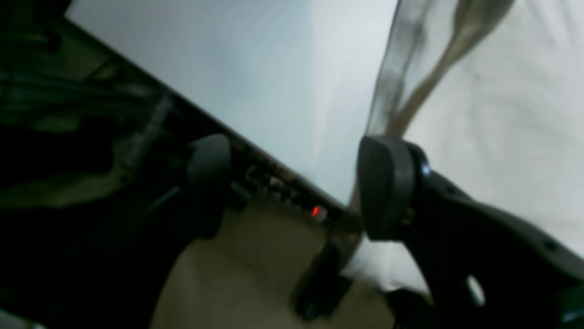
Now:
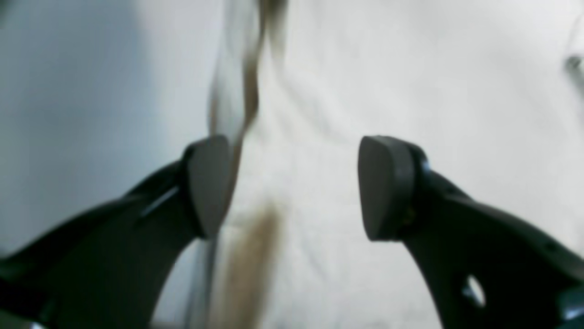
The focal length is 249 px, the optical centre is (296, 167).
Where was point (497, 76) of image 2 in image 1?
out of view
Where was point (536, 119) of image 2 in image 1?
out of view
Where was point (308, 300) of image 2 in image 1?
hidden
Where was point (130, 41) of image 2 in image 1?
out of view
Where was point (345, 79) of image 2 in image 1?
out of view
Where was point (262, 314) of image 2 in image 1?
hidden
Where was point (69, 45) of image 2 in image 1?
out of view
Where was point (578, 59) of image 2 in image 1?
out of view
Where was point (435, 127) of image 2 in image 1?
out of view
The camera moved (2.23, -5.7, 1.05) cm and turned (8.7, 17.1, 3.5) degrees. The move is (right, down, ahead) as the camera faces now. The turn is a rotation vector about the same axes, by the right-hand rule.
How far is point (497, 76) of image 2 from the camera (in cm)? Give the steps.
In image 1: out of view, so can't triangulate
Estimated depth ≈ 24.6 cm
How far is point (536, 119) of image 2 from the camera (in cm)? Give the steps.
In image 1: out of view, so can't triangulate
Estimated depth ≈ 26.5 cm
